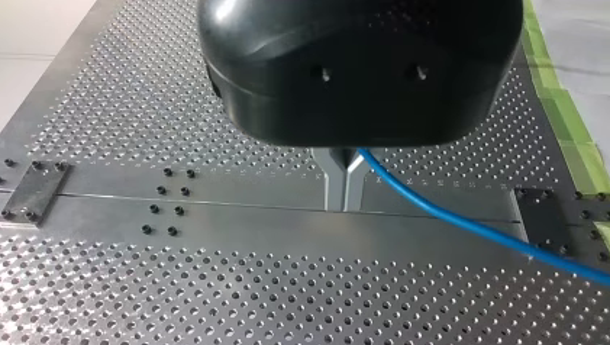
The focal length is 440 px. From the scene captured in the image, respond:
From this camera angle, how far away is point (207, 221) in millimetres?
530

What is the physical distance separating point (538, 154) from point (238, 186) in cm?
41.1

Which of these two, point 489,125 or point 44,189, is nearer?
point 44,189

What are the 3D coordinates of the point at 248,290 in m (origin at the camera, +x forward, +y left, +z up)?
(0.471, 0.061, -0.127)

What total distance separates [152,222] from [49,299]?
131 millimetres

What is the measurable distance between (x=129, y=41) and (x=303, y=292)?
558 millimetres

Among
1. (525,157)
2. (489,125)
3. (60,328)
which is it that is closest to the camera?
(60,328)

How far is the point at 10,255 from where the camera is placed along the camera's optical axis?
498 millimetres

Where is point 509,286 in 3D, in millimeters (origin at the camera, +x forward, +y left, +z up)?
(477, -223, -124)

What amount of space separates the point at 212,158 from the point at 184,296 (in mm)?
200

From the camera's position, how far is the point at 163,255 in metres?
0.499

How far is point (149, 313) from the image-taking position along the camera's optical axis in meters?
0.453

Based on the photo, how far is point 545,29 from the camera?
2.685 feet

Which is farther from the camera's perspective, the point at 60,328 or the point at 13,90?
the point at 13,90

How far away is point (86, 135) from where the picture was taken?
626 millimetres

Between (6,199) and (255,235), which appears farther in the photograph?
(6,199)

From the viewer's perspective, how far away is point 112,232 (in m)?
0.519

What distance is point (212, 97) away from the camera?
682mm

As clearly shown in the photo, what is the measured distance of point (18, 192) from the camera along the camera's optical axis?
55.1cm

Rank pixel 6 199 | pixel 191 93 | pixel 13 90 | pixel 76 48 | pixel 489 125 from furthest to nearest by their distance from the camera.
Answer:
pixel 13 90 > pixel 76 48 > pixel 191 93 > pixel 489 125 > pixel 6 199

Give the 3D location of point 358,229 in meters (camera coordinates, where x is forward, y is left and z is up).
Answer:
(0.524, -0.064, -0.069)

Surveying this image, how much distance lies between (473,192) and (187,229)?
1.179 feet

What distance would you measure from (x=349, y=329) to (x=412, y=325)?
65 mm
